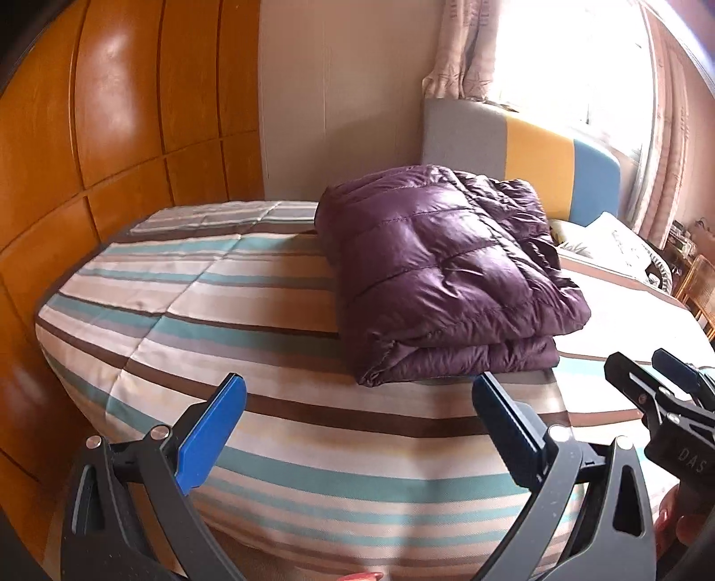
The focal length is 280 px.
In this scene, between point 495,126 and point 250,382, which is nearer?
point 250,382

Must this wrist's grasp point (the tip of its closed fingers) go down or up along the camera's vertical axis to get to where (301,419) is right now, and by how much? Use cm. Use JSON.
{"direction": "down", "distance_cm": 6.2}

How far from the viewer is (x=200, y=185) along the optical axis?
43.81 inches

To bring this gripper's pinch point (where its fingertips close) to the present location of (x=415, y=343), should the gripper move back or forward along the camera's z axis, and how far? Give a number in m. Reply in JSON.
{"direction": "forward", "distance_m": 0.077}

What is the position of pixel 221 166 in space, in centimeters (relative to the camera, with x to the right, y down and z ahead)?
(-70.3, -69.6, 121.2)

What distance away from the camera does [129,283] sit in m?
0.372

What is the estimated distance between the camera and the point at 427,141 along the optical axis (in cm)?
103.8

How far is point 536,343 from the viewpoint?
223 mm

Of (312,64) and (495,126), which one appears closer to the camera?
(495,126)

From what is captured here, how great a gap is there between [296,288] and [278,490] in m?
0.242

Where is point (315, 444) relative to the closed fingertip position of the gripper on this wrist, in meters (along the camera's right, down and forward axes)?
(-0.030, 0.075, 0.057)

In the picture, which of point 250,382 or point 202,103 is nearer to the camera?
point 250,382

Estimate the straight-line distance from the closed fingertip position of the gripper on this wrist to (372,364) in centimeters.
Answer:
8.7

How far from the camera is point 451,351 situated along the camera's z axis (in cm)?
21.9

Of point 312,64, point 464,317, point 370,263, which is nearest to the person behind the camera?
point 464,317

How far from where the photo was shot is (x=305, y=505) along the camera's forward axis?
0.486 feet

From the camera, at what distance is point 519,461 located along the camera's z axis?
0.214 ft

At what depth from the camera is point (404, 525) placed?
136 millimetres

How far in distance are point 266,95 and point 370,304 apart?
1688mm

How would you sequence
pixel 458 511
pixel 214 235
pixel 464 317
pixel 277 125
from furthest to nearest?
pixel 277 125 > pixel 214 235 > pixel 464 317 > pixel 458 511

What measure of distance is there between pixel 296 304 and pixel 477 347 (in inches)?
8.06

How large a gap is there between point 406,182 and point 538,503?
360 millimetres

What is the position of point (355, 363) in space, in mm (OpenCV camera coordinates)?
(0, 53, 228)

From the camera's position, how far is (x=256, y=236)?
46.9 centimetres

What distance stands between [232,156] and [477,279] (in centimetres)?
150.5

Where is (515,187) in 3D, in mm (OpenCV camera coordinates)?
(228, -159, 322)

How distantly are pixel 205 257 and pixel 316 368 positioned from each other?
0.311 metres
